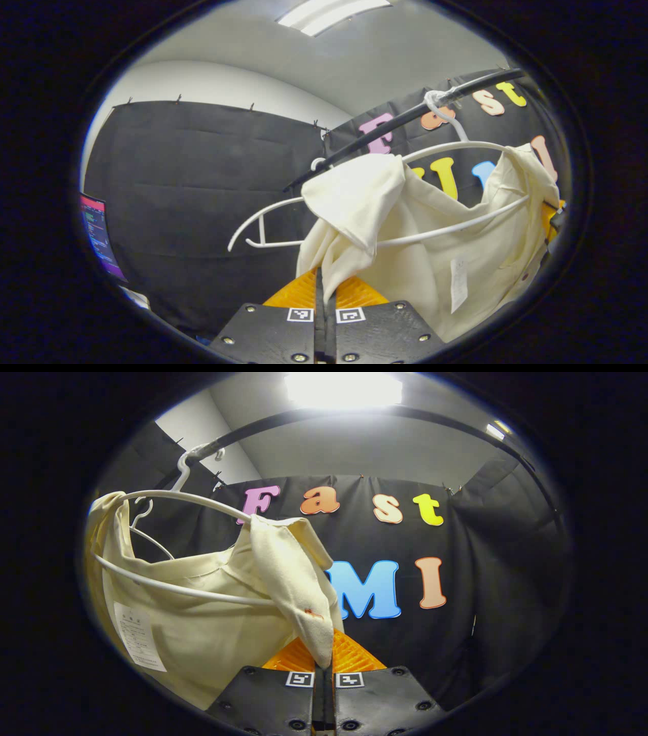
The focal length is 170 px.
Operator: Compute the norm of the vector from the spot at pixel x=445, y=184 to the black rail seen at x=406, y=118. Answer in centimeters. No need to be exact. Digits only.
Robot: 62
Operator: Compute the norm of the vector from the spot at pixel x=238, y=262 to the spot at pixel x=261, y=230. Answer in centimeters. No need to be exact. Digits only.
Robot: 57
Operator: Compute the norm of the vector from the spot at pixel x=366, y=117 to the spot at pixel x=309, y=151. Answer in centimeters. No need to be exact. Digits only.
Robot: 58
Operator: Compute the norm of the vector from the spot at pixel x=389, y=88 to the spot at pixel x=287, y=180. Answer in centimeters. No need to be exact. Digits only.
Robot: 270
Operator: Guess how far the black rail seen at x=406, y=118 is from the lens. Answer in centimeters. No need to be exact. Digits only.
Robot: 21
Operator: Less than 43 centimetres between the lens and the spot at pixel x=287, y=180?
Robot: No
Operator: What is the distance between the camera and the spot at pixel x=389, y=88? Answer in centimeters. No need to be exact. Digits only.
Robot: 232
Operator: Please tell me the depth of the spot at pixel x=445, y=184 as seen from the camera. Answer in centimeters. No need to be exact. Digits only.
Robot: 62
